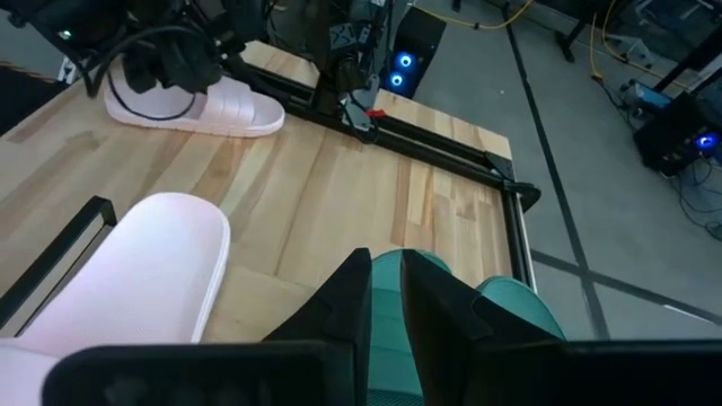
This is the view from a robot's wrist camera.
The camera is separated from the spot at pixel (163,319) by 0.2 m.
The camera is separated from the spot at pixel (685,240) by 2.4 m.
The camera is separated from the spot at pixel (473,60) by 3.2 m.
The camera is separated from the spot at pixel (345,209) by 0.6 m.
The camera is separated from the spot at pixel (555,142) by 2.7 m.
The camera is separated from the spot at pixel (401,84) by 2.0 m.
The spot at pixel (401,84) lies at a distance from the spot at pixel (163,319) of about 2.0 m.
